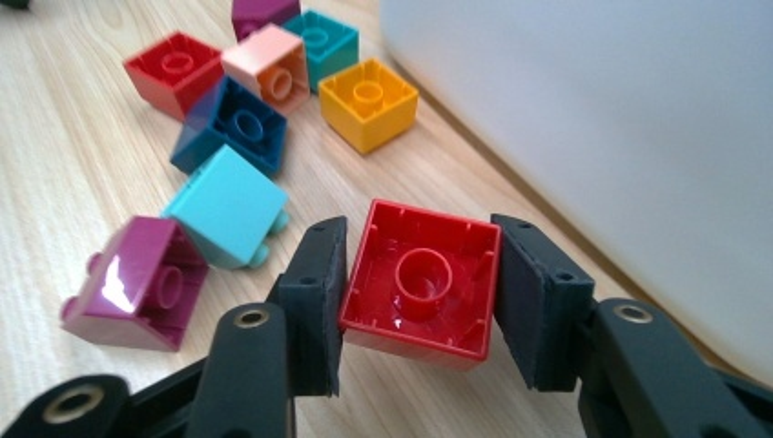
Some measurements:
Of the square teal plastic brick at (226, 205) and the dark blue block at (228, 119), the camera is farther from the dark blue block.
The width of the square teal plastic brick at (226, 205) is 3.0 cm.
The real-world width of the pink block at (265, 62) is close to 3.6 cm.
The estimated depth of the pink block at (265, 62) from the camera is 16.3 cm.
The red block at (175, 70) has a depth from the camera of 17.3 cm.
